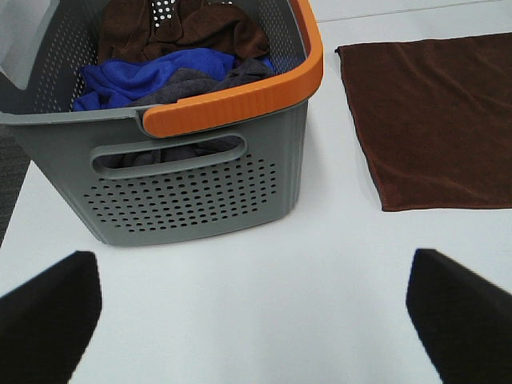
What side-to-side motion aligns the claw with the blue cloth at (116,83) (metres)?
Roughly 0.157 m left for the blue cloth at (116,83).
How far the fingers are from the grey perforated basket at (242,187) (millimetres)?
Roughly 248 mm.
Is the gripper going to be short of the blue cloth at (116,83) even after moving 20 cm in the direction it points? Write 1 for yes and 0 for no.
1
